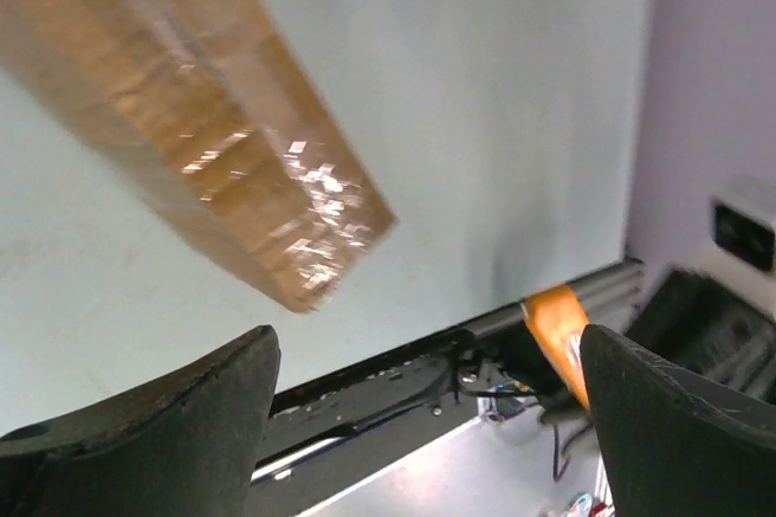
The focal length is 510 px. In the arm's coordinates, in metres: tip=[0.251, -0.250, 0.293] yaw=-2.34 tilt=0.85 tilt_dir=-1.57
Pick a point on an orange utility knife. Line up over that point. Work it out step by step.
Orange utility knife: at (554, 311)
Spot straight below the gripper: (272, 248)
Error right in the image ≈ 0.070 m
Error up in the image ≈ -0.016 m
Image right, in the arm's axes = (cos(yaw), sin(yaw)) = (cos(-2.34), sin(-2.34)) = (-0.696, -0.718)
Image up, in the arm's axes = (-sin(yaw), cos(yaw)) = (0.718, -0.696)
Move = error right × image right + error up × image up = 0.070 × (-0.696, -0.718) + (-0.016) × (0.718, -0.696) = (-0.060, -0.039) m
Goal = tip + move = (0.251, -0.250) + (-0.060, -0.039) = (0.191, -0.289) m
Length of the move = √((-0.060)² + (-0.039)²) = 0.072 m
Lined up before moving (within 0.02 m)? 0.072 ≥ 0.02, so no
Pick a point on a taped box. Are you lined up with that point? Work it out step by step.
Taped box: at (156, 66)
Spot straight below the gripper: (272, 248)
Error right in the image ≈ -0.036 m
Error up in the image ≈ 0.076 m
Image right, in the arm's axes = (cos(yaw), sin(yaw)) = (cos(-2.34), sin(-2.34)) = (-0.696, -0.718)
Image up, in the arm's axes = (-sin(yaw), cos(yaw)) = (0.718, -0.696)
Move = error right × image right + error up × image up = -0.036 × (-0.696, -0.718) + 0.076 × (0.718, -0.696) = (0.080, -0.027) m
Goal = tip + move = (0.251, -0.250) + (0.080, -0.027) = (0.331, -0.277) m
Length of the move = √(0.080² + (-0.027)²) = 0.084 m
Lined up (within 0.02 m)? 0.084 ≥ 0.02, so no
